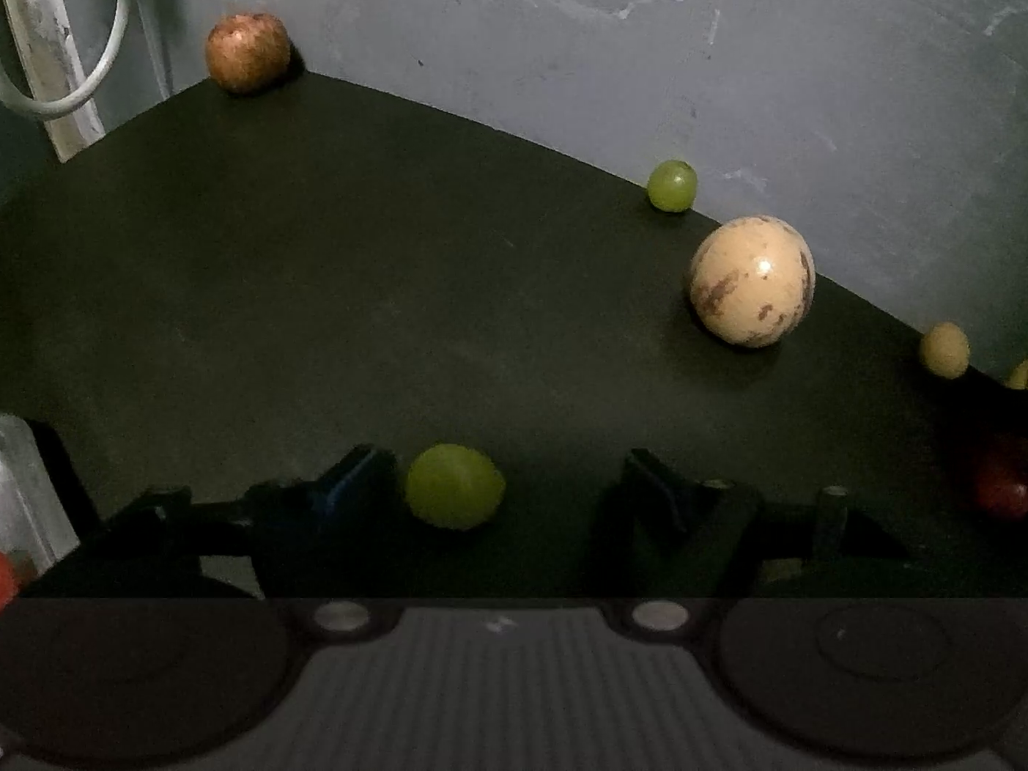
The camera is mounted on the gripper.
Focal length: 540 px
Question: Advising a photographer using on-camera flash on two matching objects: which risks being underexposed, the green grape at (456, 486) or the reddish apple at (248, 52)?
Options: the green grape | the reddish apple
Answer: the reddish apple

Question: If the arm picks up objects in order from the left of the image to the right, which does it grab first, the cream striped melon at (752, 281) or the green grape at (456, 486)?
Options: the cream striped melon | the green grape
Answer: the green grape

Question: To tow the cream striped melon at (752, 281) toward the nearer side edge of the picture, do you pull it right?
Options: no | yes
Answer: yes

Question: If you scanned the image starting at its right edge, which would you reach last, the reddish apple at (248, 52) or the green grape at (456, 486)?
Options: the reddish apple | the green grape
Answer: the reddish apple

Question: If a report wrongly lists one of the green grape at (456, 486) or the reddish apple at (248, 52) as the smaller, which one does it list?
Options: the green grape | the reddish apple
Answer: the reddish apple

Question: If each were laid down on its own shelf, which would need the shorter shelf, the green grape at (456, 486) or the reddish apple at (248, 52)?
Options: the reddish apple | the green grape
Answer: the green grape

